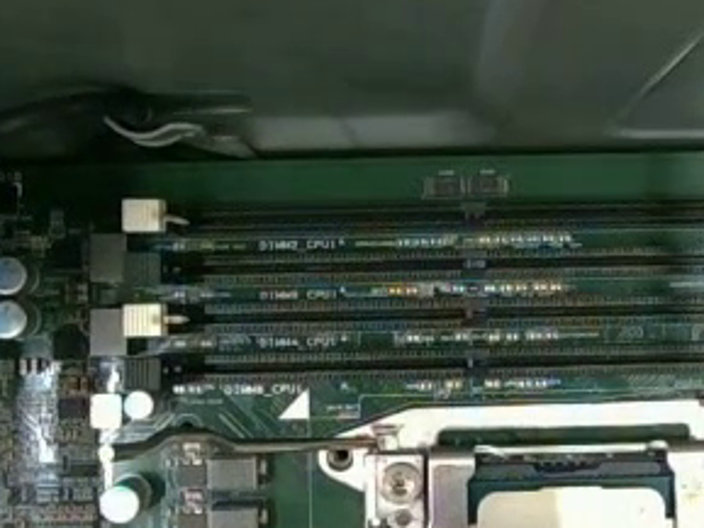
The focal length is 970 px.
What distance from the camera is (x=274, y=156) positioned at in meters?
0.209

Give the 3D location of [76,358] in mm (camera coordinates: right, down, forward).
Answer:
(-57, 20, 209)

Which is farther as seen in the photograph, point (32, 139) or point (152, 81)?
point (32, 139)

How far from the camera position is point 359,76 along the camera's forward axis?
6.13 inches

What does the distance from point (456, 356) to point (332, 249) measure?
0.113 feet

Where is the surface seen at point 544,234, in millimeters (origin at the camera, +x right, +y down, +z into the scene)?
(41, -6, 201)

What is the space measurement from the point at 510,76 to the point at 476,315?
0.215ft

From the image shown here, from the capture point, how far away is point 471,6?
0.387 ft

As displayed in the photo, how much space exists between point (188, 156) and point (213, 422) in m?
0.056

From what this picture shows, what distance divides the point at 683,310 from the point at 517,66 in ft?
0.266

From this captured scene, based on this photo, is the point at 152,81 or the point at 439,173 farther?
the point at 439,173

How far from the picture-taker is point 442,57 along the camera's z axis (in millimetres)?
141

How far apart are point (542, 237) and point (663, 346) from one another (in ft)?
0.113

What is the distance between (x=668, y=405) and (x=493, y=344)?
39 mm

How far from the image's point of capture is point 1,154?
20.8cm

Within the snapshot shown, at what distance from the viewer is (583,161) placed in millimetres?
201

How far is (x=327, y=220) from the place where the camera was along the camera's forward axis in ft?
0.671

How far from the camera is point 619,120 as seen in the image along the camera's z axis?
17.7cm

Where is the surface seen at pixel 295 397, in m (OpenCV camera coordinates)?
(-0.011, 0.028, 0.204)

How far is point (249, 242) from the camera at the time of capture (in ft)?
0.674

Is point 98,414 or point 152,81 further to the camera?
point 98,414
